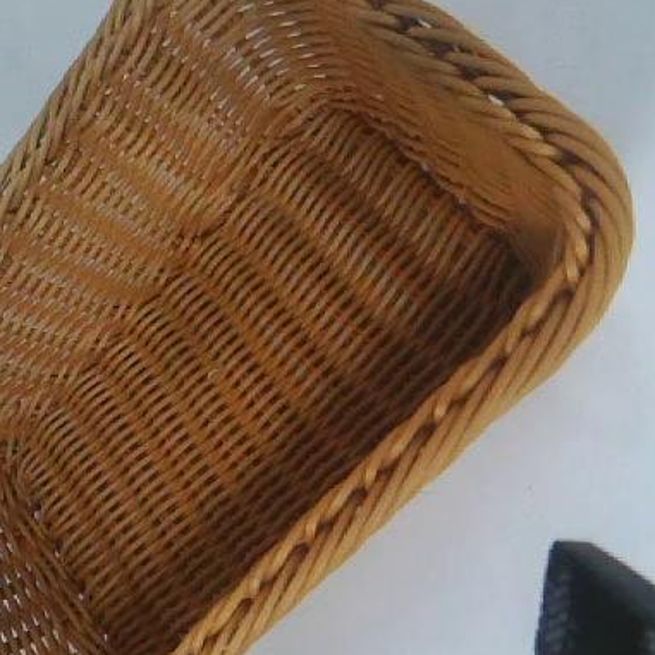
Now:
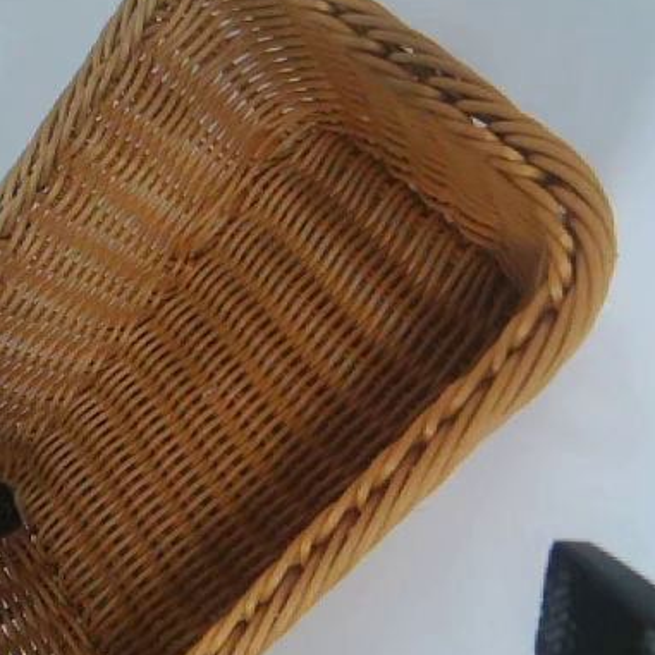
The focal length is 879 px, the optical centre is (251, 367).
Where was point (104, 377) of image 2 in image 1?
[108, 355]
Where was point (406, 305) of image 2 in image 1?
[416, 286]
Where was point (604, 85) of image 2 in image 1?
[621, 66]
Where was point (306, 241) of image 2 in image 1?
[316, 221]
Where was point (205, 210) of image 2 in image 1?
[214, 188]
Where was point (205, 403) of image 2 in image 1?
[210, 382]
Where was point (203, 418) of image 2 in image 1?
[208, 397]
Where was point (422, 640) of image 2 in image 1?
[423, 623]
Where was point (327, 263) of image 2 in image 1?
[336, 244]
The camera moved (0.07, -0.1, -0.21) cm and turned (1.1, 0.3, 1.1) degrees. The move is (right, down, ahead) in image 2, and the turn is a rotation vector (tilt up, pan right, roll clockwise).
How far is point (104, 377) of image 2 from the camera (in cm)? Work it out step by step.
Match in image 1: (108, 355)
Lens distortion: small
Corrected for the turn = (108, 355) rotated by (-1.1, -0.3, -1.1) degrees = (103, 375)
Parallax in y = 375 - 377 = -2 px, too small to triangulate
Depth by eye ≈ 37.6 cm
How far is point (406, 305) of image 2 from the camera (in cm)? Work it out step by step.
Match in image 1: (416, 286)
Lens distortion: small
Corrected for the turn = (416, 286) rotated by (-1.1, -0.3, -1.1) degrees = (410, 300)
Parallax in y = 300 - 305 = -5 px, too small to triangulate
Depth by eye ≈ 31.3 cm
